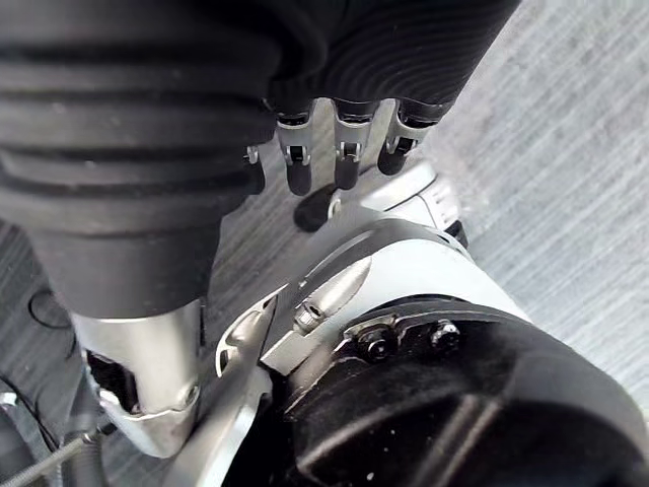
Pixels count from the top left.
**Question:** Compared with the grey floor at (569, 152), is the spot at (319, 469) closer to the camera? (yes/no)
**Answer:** yes

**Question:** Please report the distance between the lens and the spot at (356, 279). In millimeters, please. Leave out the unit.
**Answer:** 88

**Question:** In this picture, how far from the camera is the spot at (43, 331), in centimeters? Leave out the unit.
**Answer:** 62.9

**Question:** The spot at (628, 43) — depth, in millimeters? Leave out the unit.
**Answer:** 474

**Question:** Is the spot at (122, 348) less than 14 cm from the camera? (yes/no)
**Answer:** yes

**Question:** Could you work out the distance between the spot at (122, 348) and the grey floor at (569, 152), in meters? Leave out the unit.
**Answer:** 0.677

